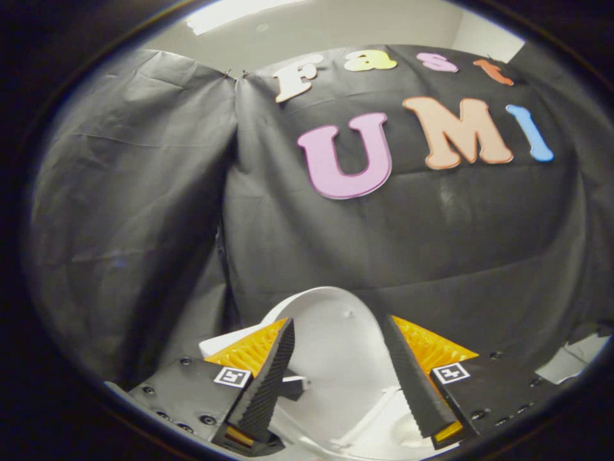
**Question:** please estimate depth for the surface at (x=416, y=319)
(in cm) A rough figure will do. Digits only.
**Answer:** 50

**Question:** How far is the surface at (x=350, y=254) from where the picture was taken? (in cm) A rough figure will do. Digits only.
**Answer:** 58

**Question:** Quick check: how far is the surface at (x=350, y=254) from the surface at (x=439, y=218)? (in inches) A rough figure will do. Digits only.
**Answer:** 11

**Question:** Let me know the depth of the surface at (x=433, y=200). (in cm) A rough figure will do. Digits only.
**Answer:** 49

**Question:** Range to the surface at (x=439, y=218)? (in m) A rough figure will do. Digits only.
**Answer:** 0.49

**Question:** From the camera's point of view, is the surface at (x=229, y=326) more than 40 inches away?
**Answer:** Nope.

